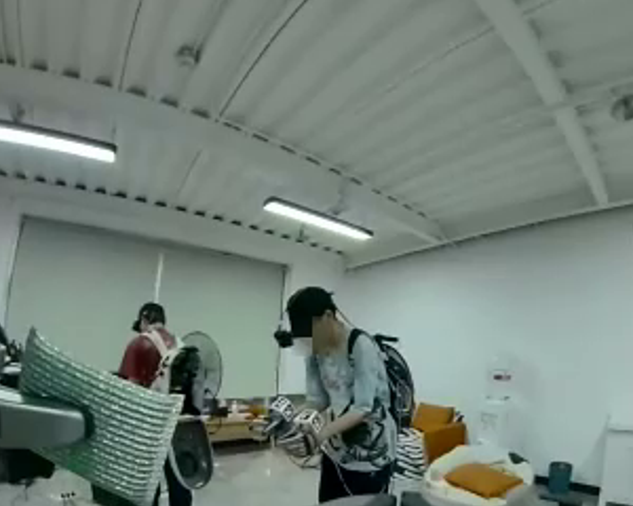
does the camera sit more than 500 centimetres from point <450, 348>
nope

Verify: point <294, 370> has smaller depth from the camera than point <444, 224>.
nope

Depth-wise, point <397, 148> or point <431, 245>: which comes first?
point <397, 148>

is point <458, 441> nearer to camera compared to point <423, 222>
yep

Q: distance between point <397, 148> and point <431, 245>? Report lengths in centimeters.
175

